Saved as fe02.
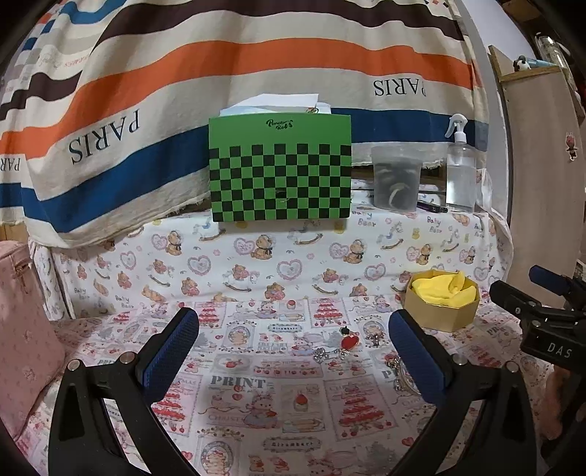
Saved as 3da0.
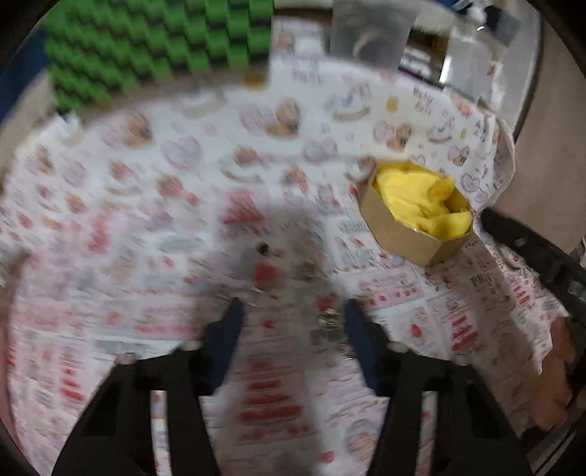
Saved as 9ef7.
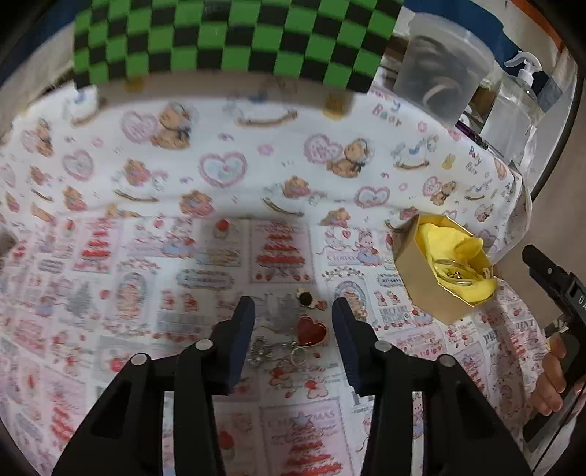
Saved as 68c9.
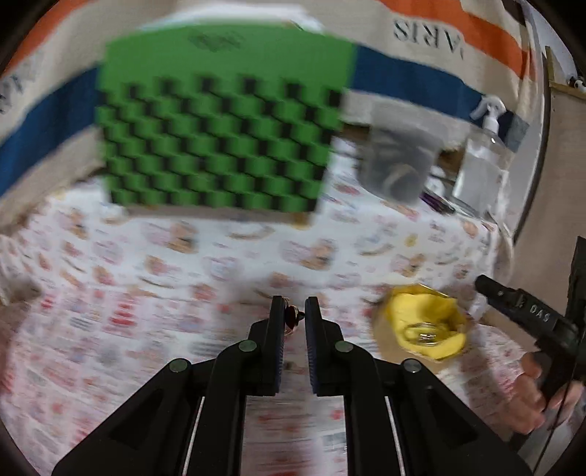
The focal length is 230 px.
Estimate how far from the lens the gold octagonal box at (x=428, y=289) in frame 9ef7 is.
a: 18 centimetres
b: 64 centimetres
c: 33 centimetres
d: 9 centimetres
a: 18 centimetres
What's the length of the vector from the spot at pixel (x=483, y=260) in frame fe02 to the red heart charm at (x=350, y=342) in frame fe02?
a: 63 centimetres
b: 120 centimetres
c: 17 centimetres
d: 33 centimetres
d: 33 centimetres
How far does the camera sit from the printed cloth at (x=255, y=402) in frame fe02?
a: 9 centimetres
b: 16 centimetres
b: 16 centimetres
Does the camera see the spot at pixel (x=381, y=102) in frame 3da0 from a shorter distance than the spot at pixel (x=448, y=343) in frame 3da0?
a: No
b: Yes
a: No
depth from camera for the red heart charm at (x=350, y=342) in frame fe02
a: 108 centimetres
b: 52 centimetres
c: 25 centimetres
c: 25 centimetres
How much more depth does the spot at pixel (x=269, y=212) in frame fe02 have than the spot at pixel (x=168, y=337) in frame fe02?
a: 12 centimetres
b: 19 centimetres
b: 19 centimetres
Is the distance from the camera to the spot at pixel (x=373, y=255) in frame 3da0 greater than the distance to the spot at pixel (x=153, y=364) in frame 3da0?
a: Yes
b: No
a: Yes
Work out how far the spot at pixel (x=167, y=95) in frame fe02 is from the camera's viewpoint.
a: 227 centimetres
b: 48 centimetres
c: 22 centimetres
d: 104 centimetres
c: 22 centimetres
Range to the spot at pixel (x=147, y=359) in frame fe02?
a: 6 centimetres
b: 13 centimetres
a: 6 centimetres
